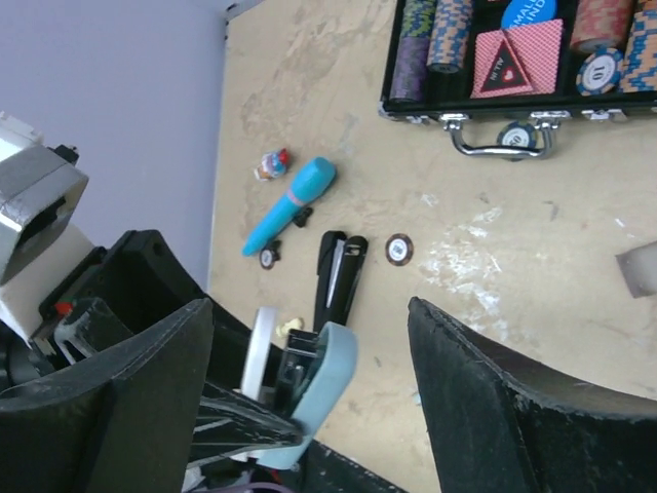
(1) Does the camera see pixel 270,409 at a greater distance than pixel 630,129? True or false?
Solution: False.
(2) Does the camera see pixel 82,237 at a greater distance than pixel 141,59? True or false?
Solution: False.
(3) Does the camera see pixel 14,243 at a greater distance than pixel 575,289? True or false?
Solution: False.
